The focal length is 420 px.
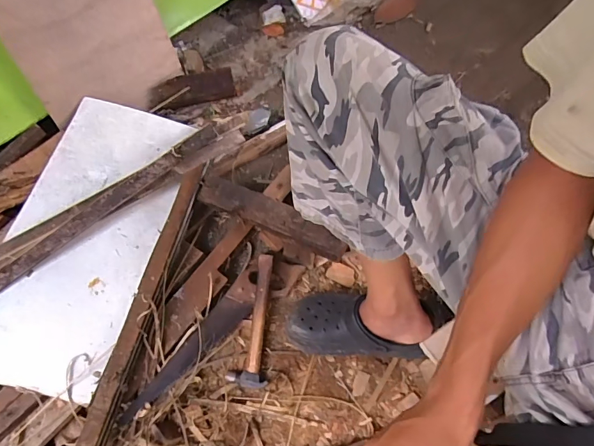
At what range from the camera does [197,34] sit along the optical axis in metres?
1.115

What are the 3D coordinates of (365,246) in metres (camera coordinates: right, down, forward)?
(0.097, 0.036, 0.613)

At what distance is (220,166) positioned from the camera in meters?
0.933

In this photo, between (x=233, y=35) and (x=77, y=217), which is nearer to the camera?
(x=77, y=217)

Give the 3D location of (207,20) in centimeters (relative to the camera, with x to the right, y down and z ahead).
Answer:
(-23.9, -52.9, 112.0)

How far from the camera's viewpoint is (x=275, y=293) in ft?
2.642

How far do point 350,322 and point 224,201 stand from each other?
1.111ft

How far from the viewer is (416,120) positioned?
459 mm

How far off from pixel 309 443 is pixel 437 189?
0.504 meters

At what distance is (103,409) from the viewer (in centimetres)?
62.9

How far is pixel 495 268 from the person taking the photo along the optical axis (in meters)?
0.367

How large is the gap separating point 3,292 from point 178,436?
412 mm

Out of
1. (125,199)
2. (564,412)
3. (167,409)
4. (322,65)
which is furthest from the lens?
(125,199)

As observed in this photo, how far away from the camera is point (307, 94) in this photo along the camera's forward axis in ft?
1.552

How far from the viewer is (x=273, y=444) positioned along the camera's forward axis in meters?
0.710

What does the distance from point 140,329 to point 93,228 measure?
0.754ft

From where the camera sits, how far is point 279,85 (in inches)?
41.66

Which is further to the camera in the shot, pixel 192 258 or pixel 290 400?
pixel 192 258

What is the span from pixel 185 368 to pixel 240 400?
116mm

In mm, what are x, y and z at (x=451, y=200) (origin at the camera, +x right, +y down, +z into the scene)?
(160, -22, 452)

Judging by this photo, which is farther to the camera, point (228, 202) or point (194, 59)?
point (194, 59)

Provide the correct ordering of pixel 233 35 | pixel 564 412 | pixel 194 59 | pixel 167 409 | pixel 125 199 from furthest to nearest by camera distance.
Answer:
pixel 233 35, pixel 194 59, pixel 125 199, pixel 167 409, pixel 564 412

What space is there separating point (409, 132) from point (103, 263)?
1.982ft
